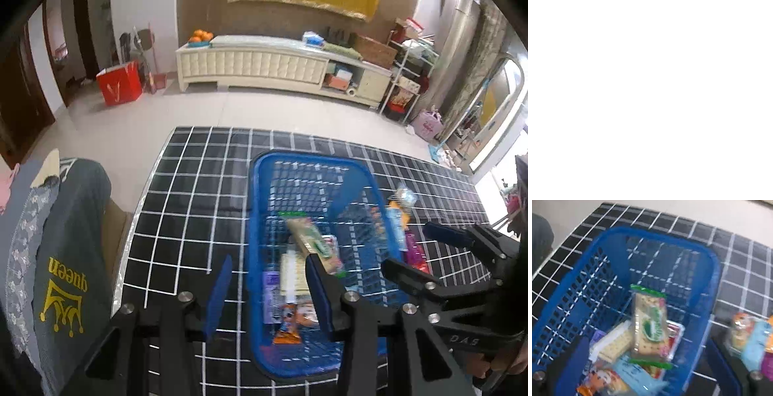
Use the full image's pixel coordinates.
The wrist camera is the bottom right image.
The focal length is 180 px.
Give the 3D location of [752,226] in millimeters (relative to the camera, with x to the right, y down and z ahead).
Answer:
(702, -489, 1061)

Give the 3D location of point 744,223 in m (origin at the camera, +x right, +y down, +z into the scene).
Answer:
(0.651, -0.513, 1.076)

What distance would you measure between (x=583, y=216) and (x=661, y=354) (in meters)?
1.314

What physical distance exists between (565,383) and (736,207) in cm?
148.6

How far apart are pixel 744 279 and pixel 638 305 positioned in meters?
0.231

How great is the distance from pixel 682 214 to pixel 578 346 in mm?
1226

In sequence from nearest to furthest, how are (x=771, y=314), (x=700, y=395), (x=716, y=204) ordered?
1. (x=700, y=395)
2. (x=771, y=314)
3. (x=716, y=204)

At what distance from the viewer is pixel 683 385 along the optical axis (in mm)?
150

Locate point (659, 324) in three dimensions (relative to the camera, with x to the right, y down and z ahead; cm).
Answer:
(1.1, 4.1, 28.5)

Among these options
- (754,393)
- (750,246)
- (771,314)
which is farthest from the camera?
(750,246)

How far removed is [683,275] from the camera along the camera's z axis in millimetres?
291

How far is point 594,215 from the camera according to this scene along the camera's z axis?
1.595 feet

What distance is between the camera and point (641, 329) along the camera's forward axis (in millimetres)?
268

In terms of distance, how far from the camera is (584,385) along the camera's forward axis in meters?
0.248

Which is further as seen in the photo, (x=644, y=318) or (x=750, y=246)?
(x=750, y=246)

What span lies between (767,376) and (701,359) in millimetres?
127

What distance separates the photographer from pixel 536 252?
0.602 meters

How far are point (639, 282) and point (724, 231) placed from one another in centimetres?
26.3

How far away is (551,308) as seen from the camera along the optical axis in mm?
198

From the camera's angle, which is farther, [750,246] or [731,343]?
[750,246]

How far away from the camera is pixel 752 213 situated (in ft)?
3.710

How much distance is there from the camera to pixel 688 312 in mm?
320

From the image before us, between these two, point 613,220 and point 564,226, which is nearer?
point 613,220
